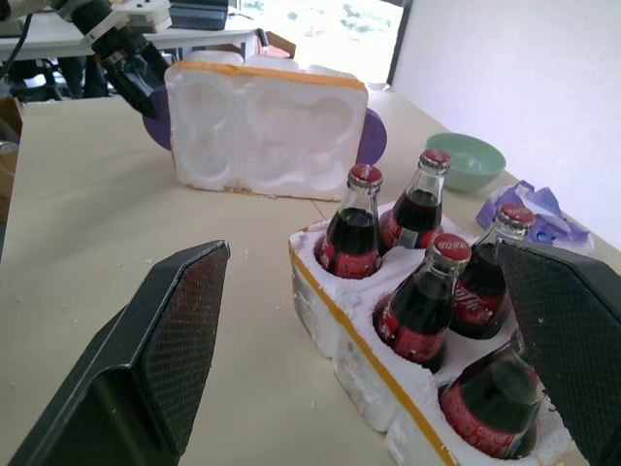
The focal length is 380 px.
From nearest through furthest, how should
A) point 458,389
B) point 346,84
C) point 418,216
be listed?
point 458,389
point 418,216
point 346,84

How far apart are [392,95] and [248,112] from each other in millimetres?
595

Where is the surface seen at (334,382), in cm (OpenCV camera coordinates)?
(2.7, 14.3, 36.1)

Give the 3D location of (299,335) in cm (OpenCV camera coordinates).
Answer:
(-0.6, 10.7, 39.8)

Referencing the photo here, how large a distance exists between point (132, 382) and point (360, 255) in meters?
0.29

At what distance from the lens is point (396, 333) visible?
0.931 ft

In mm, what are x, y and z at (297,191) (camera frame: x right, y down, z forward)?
(-12, -60, 561)

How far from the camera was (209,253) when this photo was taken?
8.9 centimetres

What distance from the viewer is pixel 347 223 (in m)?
0.33

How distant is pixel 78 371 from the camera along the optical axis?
5.6 centimetres

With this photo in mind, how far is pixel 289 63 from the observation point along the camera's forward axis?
474mm

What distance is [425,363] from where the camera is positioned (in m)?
0.29

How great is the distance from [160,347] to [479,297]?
29.1 centimetres

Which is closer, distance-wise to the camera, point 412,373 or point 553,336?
point 553,336

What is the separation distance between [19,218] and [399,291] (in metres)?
0.49

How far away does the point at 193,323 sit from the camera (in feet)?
0.25

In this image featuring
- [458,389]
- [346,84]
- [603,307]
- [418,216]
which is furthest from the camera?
[346,84]

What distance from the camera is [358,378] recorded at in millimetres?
315

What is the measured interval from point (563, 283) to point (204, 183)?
0.52m

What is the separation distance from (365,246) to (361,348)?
8.7cm

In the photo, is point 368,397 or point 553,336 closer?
point 553,336

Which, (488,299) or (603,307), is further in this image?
(488,299)

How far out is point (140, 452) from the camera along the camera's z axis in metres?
0.06
